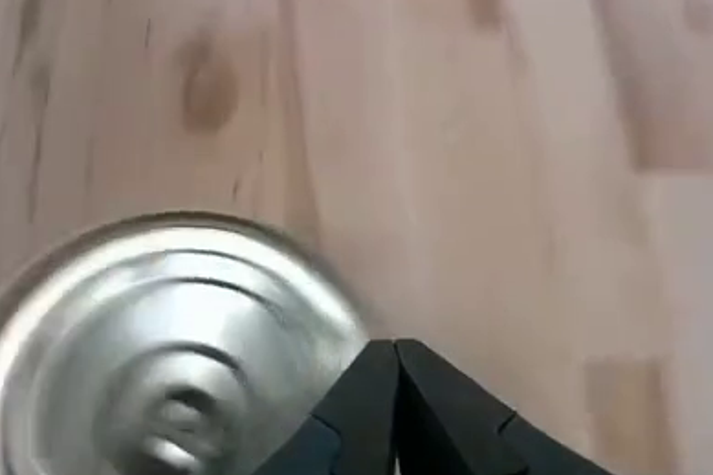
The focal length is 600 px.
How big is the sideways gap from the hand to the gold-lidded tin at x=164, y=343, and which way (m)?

left 0.06 m

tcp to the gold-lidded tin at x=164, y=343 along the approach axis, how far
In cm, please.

4 cm

